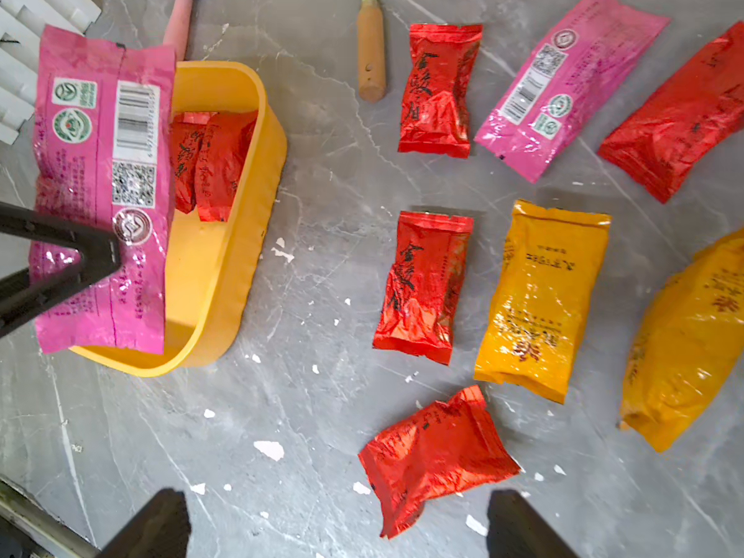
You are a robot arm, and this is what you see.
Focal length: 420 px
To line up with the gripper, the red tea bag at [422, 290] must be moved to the left in this image.
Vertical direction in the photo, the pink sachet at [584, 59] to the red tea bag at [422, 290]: down.
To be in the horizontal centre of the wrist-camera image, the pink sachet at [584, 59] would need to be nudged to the left.
